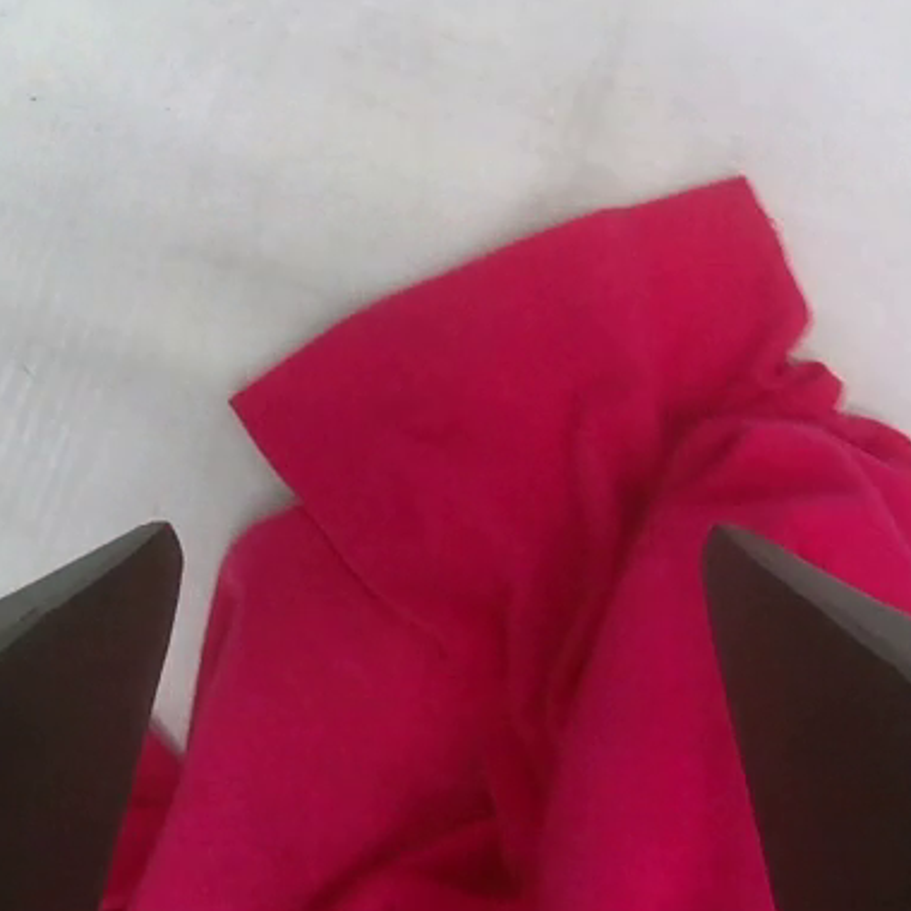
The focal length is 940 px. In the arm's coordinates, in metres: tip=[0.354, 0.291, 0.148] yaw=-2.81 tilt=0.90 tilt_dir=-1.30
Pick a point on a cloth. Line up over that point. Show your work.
Cloth: pixel (456, 787)
Going straight down, the gripper lands at: (404, 506)
Offset right in the picture ≈ 0.015 m
Offset up in the picture ≈ -0.082 m
Picture right, in the arm's axes = (cos(yaw), sin(yaw)) = (cos(-2.81), sin(-2.81)) = (-0.946, -0.326)
Picture up, in the arm's axes = (-sin(yaw), cos(yaw)) = (0.326, -0.946)
Move = offset right × picture right + offset up × picture up = 0.015 × (-0.946, -0.326) + (-0.082) × (0.326, -0.946) = (-0.041, 0.073) m
Target = tip + move = (0.354, 0.291) + (-0.041, 0.073) = (0.313, 0.364) m
Length of the move = √((-0.041)² + 0.073²) = 0.084 m
Lined up before the move (within 0.02 m)? 0.084 ≥ 0.02, so no
